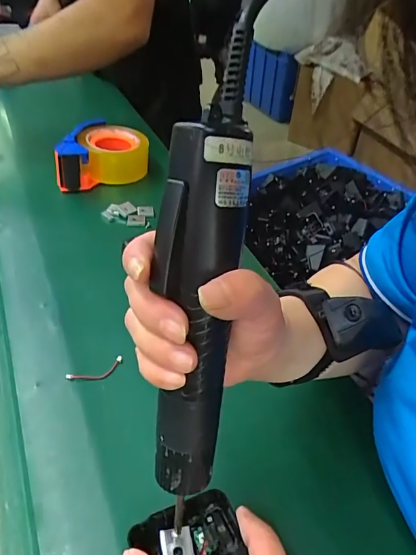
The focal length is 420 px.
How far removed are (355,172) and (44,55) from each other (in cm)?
80.0

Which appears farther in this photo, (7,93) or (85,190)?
(7,93)

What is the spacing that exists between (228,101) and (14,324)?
0.337m

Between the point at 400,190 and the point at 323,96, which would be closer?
the point at 400,190

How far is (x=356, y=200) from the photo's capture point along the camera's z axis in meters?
1.010

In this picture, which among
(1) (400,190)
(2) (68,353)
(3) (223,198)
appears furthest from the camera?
(1) (400,190)

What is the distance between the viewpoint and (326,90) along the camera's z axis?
2.247m

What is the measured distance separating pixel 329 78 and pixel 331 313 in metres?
2.317

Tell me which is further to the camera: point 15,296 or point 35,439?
point 15,296

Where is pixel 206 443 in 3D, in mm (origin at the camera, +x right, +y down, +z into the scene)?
(-1, 89, 223)

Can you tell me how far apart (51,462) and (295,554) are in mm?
192

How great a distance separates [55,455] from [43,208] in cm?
35.4

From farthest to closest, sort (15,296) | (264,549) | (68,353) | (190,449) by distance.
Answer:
(15,296), (68,353), (264,549), (190,449)

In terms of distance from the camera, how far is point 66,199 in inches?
23.11

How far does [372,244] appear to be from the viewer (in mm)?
345

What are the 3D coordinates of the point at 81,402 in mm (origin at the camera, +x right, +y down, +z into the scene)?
(-109, 108, 361)

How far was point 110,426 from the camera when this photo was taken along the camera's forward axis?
1.150ft

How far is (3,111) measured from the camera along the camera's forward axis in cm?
73.3

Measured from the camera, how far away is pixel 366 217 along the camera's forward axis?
3.115ft

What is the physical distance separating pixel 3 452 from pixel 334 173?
998 millimetres

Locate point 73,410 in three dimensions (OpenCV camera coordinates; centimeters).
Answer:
(-11.5, 11.3, 35.5)

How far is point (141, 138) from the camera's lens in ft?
2.058

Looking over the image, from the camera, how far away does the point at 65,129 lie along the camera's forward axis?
31.57 inches
